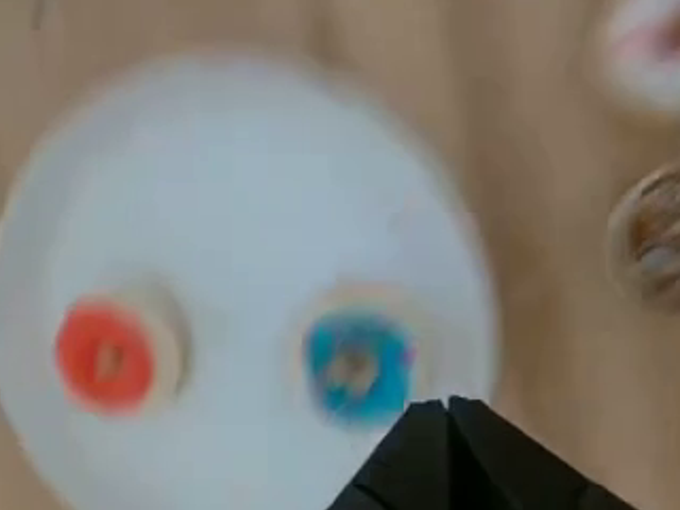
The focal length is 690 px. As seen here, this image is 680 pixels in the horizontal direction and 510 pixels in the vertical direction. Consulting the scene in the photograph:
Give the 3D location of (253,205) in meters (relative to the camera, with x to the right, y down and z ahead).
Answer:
(-0.032, -0.018, 0.261)

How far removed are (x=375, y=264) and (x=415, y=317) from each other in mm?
24

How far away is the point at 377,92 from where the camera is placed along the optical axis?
0.248 meters

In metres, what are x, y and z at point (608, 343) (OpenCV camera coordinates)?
(0.095, 0.031, 0.237)

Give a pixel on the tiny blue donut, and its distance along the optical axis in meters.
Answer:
[355, 368], 0.251 meters

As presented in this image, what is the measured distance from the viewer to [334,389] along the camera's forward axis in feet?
0.836

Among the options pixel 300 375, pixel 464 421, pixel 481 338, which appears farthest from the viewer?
pixel 300 375

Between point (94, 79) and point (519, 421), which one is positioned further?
point (94, 79)

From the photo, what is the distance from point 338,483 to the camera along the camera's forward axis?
25.3cm

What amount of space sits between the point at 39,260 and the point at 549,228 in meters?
0.198

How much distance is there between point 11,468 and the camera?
12.09 inches

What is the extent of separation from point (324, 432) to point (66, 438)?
10.9 centimetres

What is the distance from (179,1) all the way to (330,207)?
9.6cm

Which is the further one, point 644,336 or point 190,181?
point 190,181

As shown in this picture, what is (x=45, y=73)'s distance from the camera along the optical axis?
0.282 meters

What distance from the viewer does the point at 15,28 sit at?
283 millimetres

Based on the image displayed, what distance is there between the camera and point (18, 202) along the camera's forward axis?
0.907 feet

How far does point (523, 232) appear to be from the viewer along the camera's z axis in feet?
0.792
